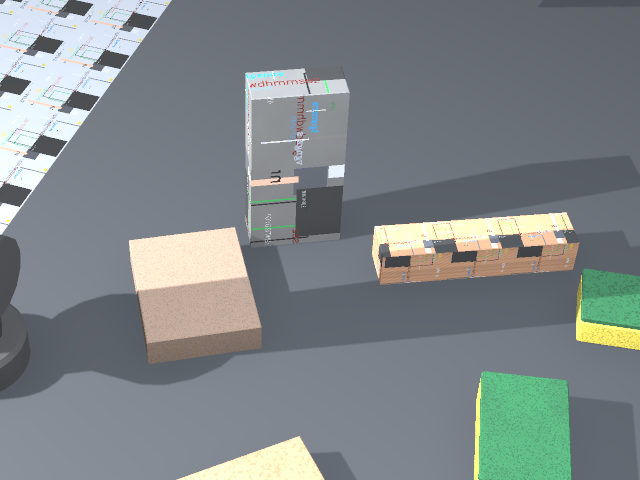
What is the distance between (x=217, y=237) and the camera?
1187 mm

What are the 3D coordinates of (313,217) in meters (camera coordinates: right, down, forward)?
(-0.006, -0.021, 1.206)

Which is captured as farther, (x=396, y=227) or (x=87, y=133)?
(x=87, y=133)

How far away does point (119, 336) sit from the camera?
3.712 feet

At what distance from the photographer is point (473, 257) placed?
3.879 ft

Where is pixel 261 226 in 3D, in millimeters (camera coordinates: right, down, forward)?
(-54, -13, 1202)

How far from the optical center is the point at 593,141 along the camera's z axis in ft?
4.451

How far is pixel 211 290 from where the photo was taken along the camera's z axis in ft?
3.732

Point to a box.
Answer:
(474,248)

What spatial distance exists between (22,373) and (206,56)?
48.7cm

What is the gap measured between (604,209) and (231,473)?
0.494 metres

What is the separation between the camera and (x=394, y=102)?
1392 mm

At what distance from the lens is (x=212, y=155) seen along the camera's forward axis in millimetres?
1315

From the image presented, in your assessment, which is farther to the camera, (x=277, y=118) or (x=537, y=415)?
(x=277, y=118)

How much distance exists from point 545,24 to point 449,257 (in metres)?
0.453

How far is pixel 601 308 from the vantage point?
113.6cm

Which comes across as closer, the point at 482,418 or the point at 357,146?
the point at 482,418

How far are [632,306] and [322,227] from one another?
292 mm
